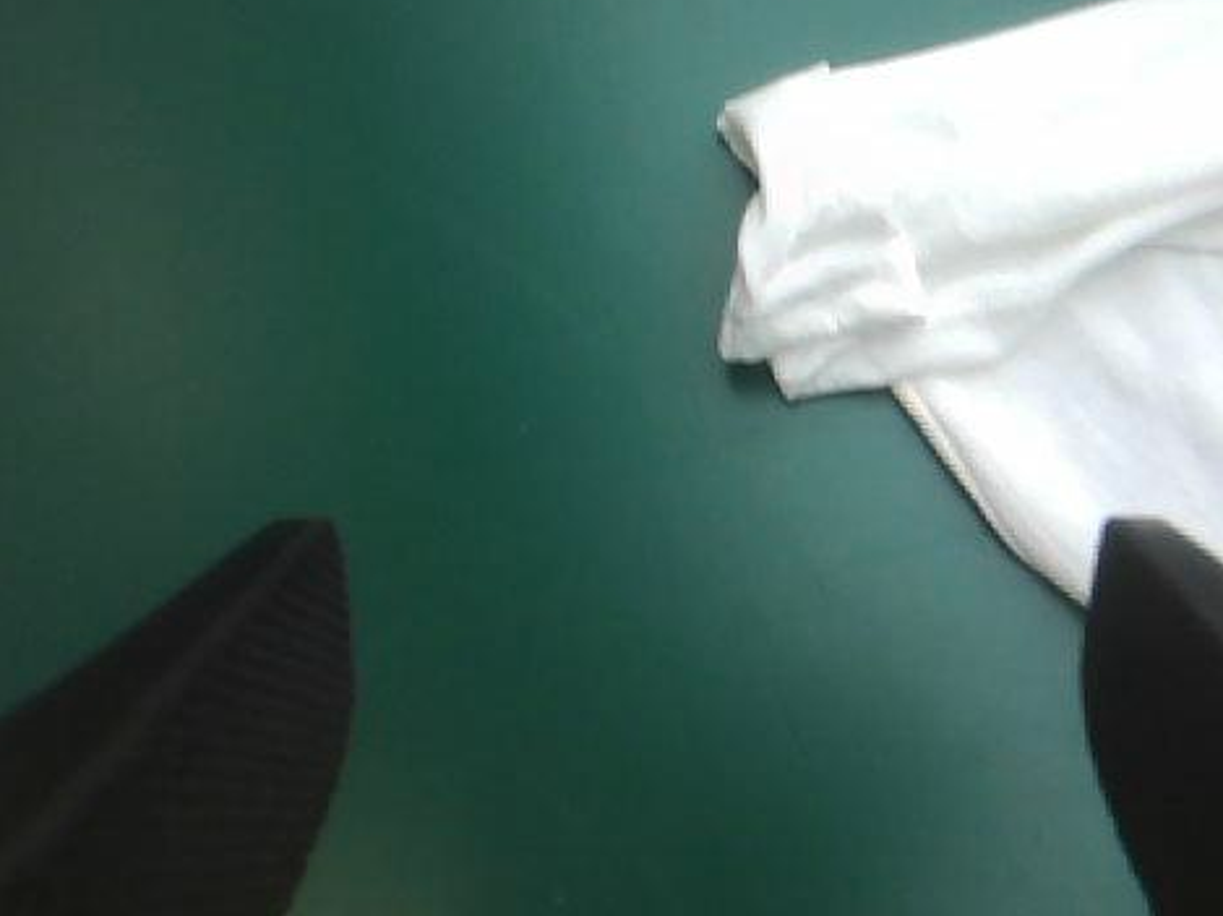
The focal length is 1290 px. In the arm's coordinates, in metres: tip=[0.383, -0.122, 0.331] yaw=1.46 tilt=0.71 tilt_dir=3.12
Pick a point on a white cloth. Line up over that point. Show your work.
White cloth: at (1198, 254)
Spot straight below the gripper: (805, 690)
Error right in the image ~ 0.120 m
Error up in the image ~ 0.117 m
Image right, in the arm's axes = (cos(yaw), sin(yaw)) = (cos(1.46), sin(1.46)) = (0.111, 0.994)
Image up, in the arm's axes = (-sin(yaw), cos(yaw)) = (-0.994, 0.111)
Move = error right * image right + error up * image up = 0.120 * (0.111, 0.994) + 0.117 * (-0.994, 0.111) = (-0.103, 0.132) m
Goal = tip + move = (0.383, -0.122) + (-0.103, 0.132) = (0.280, 0.010) m
Distance to move = sqrt((-0.103)**2 + 0.132**2) = 0.167 m
Lined up before moving (within 0.02 m)? 0.167 >= 0.02, so no
